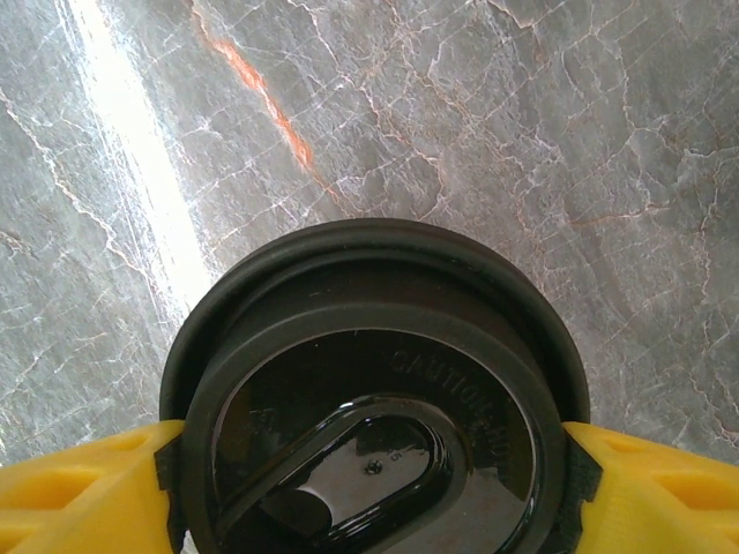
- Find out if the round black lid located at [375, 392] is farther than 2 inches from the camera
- yes
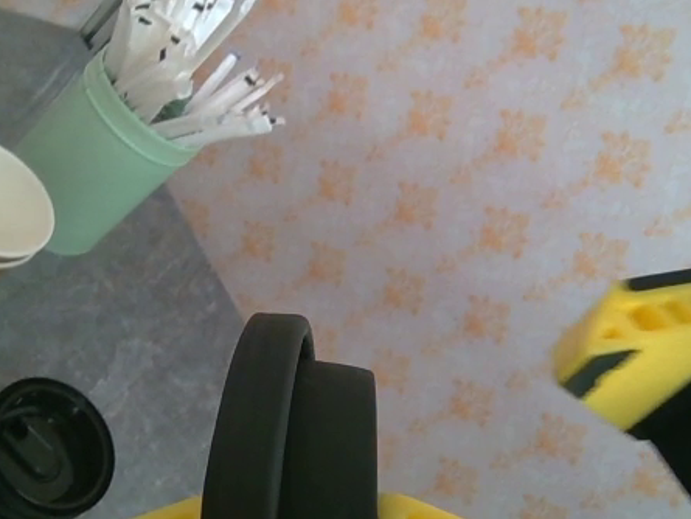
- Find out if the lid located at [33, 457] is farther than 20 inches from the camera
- no
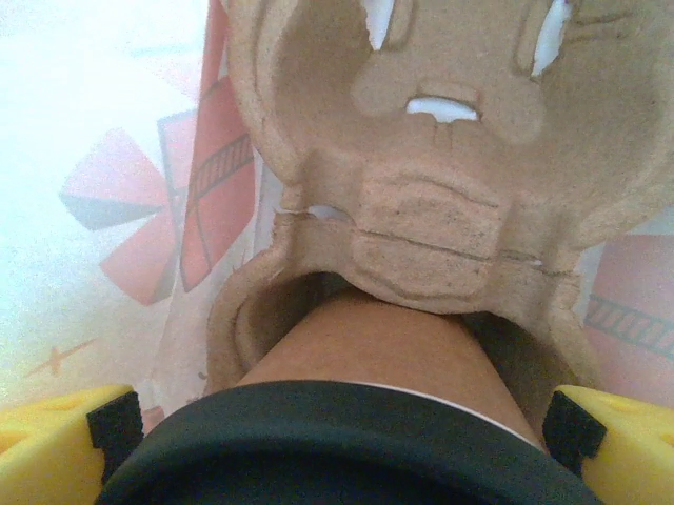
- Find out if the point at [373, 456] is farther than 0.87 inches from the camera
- yes
